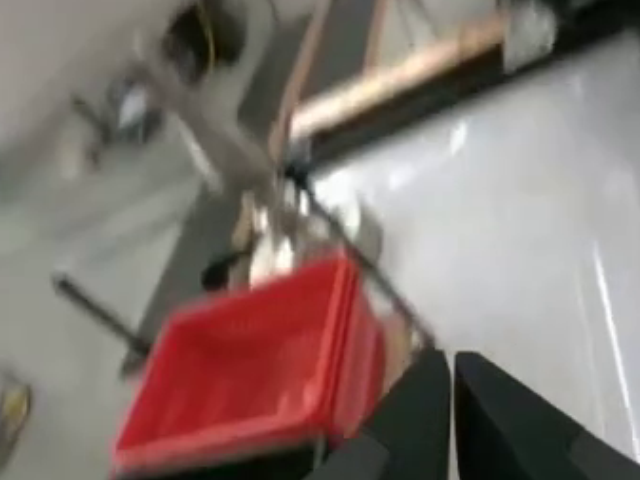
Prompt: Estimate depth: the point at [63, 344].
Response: 2887 mm.

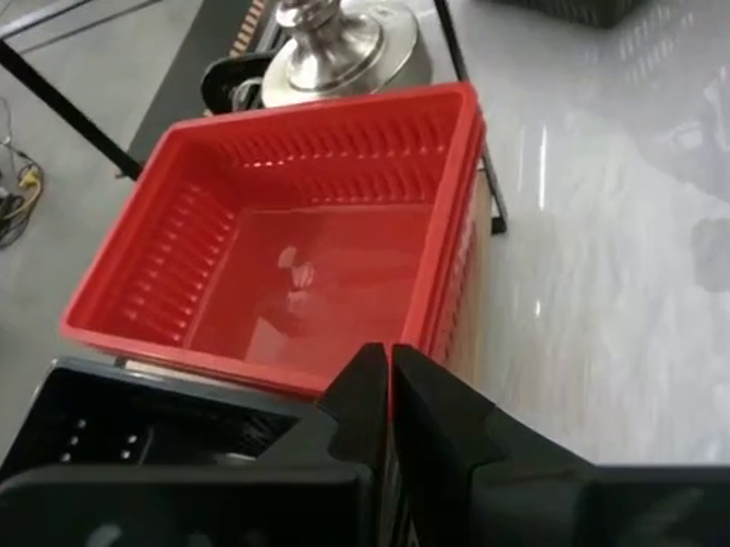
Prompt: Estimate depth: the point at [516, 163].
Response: 292 mm.

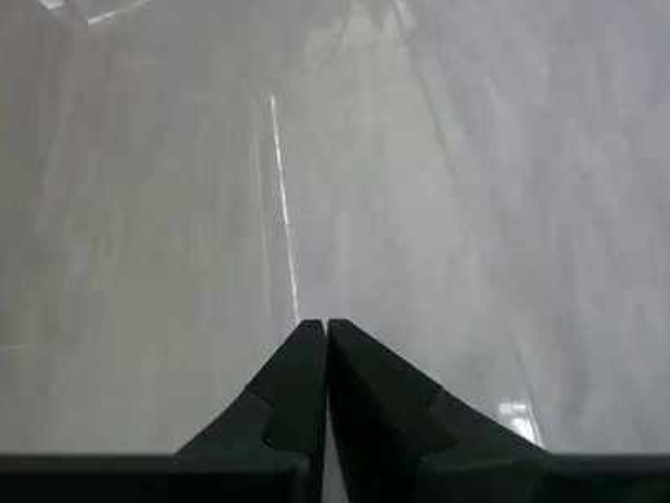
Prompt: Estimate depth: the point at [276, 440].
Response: 60 mm.

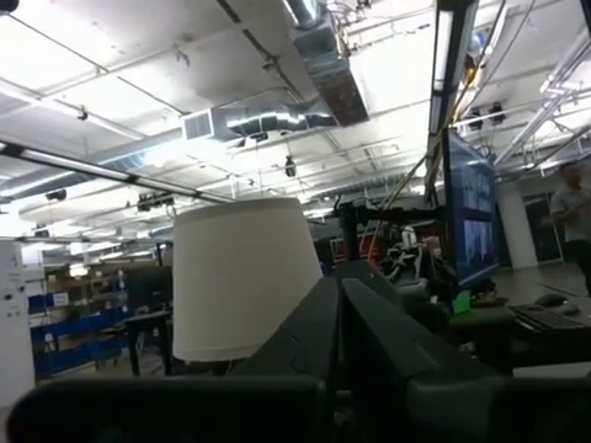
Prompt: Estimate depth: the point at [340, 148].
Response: 5202 mm.

